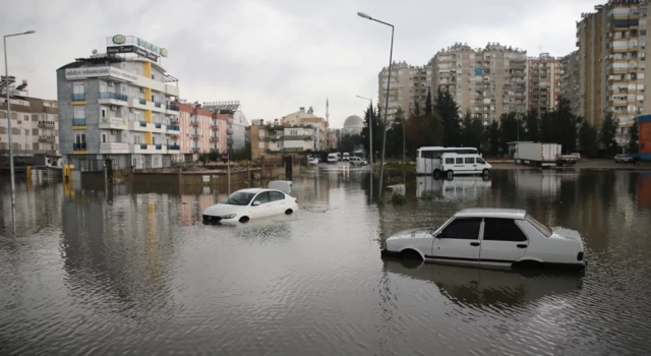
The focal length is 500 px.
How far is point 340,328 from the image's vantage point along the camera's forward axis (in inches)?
283

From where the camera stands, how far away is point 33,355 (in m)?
6.38

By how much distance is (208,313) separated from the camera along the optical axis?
7840mm

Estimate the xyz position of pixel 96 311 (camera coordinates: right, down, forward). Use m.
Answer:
(-3.68, 2.14, 8.05)

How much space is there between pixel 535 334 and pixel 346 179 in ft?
131

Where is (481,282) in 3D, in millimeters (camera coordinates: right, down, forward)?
(2998, 2010, 9641)

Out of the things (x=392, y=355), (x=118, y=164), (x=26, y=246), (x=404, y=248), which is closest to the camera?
(x=392, y=355)

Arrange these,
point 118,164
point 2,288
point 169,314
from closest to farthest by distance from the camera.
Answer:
point 169,314
point 2,288
point 118,164

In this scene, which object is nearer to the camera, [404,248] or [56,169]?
[404,248]

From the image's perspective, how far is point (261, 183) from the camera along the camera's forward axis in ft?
142

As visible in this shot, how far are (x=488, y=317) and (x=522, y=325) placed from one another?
524mm

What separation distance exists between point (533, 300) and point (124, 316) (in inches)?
263

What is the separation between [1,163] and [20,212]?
65.9m

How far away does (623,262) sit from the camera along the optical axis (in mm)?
11148

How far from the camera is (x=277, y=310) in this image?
7.99m

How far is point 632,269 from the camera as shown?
10.5 m

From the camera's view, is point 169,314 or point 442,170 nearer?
point 169,314

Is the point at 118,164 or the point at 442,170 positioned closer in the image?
the point at 442,170

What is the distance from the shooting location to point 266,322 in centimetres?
744

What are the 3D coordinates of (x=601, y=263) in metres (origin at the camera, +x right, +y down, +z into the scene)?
(6.14, 1.90, 11.16)

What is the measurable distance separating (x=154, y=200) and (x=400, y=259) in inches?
786

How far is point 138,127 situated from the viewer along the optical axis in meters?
59.9

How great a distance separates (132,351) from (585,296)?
7278 mm
